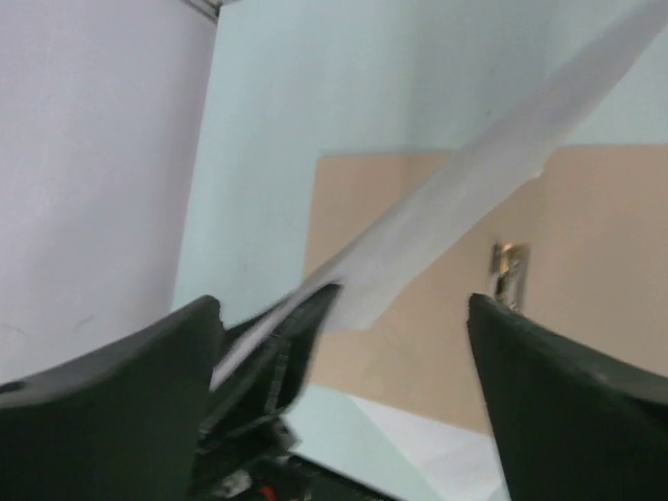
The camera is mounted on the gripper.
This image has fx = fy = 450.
1. How far does the spot at pixel 43,39 sit from the spot at pixel 554,445, in mm?
809 millimetres.
2. Tell which is farther away: the spot at pixel 102,443 or the spot at pixel 269,130.
The spot at pixel 269,130.
3. I'd like to know the distance between the spot at pixel 102,443 and the spot at pixel 269,130. (Unit: mm)
677 millimetres.
4. Give me the depth of the spot at pixel 2,23. (Unit: mm)
613 millimetres.
